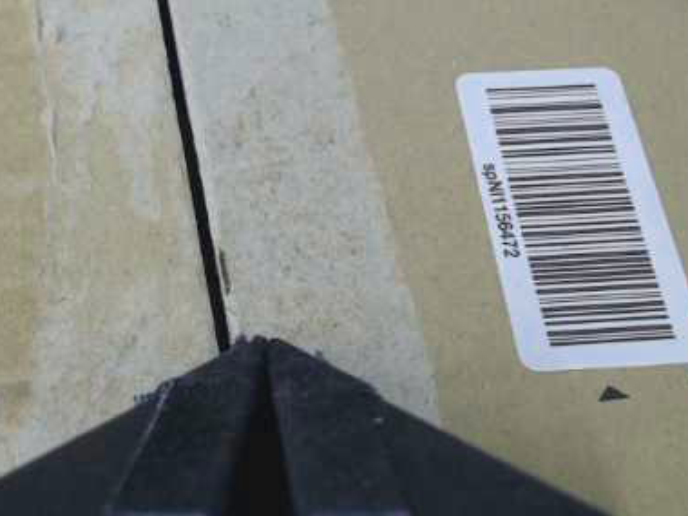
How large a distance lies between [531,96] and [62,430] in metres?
0.090

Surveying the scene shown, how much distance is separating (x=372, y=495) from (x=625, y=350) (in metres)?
0.074

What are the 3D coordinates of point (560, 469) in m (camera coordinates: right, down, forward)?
(0.028, 0.028, 0.154)

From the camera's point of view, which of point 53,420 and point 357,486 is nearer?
point 357,486

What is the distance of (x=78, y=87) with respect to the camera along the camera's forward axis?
0.189 meters

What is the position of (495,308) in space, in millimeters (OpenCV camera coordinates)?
(21, 7, 167)

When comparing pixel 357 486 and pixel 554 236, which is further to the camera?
pixel 554 236

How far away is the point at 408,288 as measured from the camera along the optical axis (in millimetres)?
168

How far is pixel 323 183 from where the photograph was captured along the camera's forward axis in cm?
17.7

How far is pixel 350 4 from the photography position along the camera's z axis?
0.199 meters

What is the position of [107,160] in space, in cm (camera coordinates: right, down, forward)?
(-3.6, -1.5, 18.0)

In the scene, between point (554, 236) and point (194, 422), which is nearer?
point (194, 422)

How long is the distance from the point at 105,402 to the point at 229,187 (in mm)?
39

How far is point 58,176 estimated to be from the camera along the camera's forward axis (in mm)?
179

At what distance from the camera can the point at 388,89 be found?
189mm

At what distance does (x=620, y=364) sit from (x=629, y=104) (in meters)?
0.048

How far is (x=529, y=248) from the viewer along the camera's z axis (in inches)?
6.83

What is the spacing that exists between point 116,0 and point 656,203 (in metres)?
0.094

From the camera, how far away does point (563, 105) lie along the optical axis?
0.621 feet

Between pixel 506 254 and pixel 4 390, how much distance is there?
7.4cm

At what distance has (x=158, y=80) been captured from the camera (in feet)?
0.623
